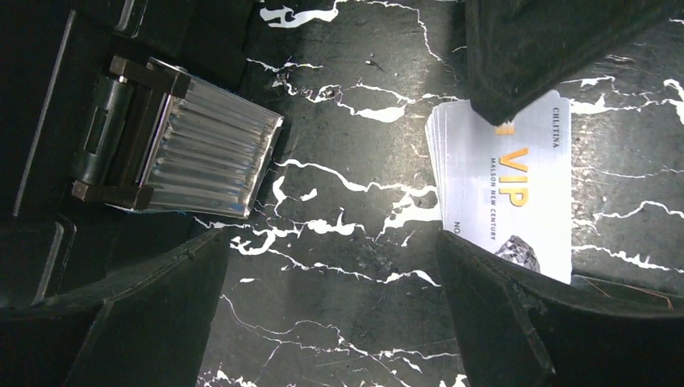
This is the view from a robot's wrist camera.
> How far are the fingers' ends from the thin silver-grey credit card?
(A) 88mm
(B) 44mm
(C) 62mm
A
